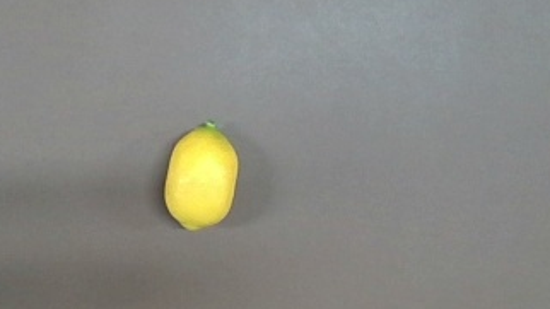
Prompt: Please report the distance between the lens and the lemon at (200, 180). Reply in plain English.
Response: Relative to the camera, the lemon at (200, 180) sits at a depth of 54.0 centimeters.

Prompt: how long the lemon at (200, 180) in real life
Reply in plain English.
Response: The object referred to as the lemon at (200, 180) is roughly 9.3 centimeters long.

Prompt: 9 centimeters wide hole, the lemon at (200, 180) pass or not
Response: Yes.

